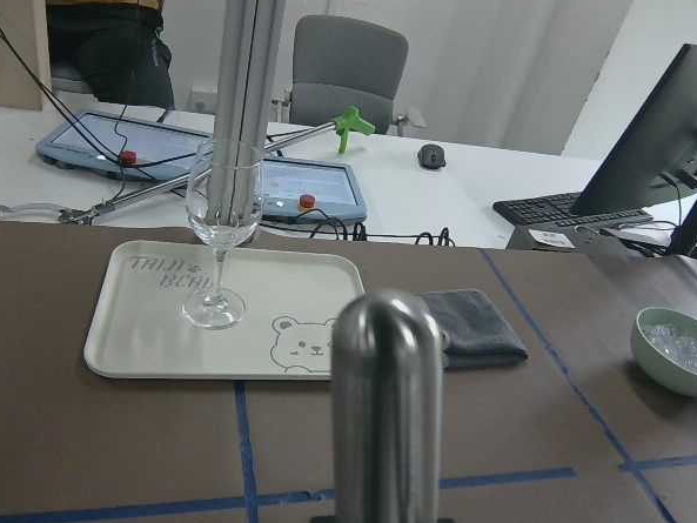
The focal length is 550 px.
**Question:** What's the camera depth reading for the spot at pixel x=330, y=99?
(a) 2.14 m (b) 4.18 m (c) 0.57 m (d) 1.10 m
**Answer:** (a)

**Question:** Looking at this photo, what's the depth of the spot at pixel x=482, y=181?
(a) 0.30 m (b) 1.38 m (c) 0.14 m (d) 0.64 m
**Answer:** (b)

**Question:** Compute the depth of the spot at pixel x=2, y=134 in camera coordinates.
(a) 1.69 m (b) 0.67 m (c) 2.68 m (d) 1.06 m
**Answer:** (d)

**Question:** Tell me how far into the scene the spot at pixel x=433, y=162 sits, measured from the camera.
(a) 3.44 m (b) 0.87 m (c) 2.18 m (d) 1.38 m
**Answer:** (d)

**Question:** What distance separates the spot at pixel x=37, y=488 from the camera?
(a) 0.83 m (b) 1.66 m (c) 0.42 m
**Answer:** (c)

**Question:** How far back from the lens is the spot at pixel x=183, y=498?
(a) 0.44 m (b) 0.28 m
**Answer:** (a)

